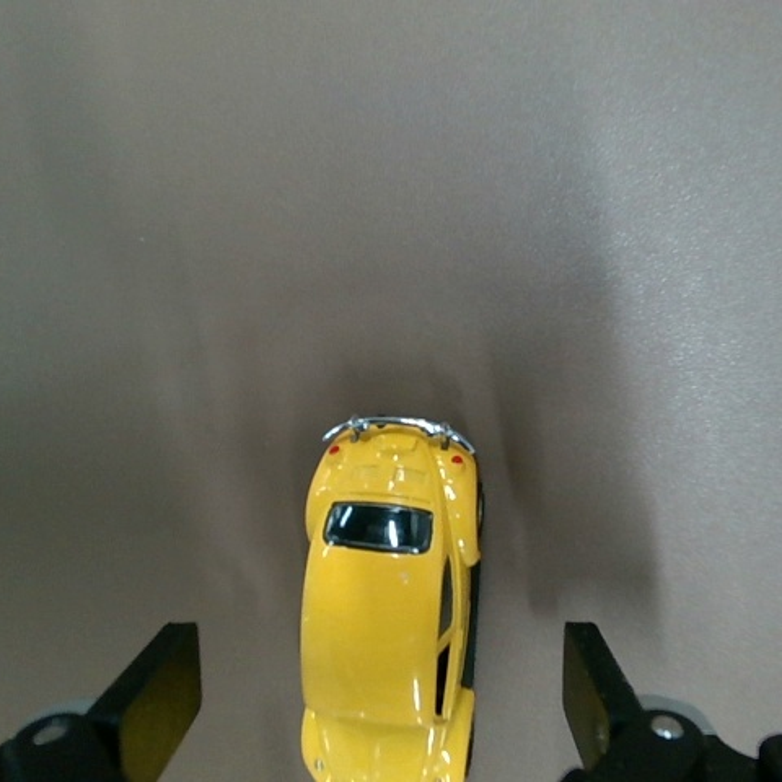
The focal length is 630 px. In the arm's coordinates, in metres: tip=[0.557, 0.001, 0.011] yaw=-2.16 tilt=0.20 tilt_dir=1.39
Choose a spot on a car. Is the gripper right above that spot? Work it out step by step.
Car: at (388, 613)
Going straight down, the gripper lands at: (382, 636)
Error right in the picture ≈ 0.005 m
Error up in the picture ≈ 0.014 m
Picture right, in the arm's axes = (cos(yaw), sin(yaw)) = (cos(-2.16), sin(-2.16)) = (-0.556, -0.831)
Picture up, in the arm's axes = (-sin(yaw), cos(yaw)) = (0.831, -0.556)
Move = error right × picture right + error up × picture up = 0.005 × (-0.556, -0.831) + 0.014 × (0.831, -0.556) = (0.009, -0.012) m
Target = tip + move = (0.557, 0.001) + (0.009, -0.012) = (0.566, -0.011) m
Length of the move = √(0.009² + (-0.012)²) = 0.015 m
Lined up (within 0.02 m)? 0.015 < 0.02, so yes
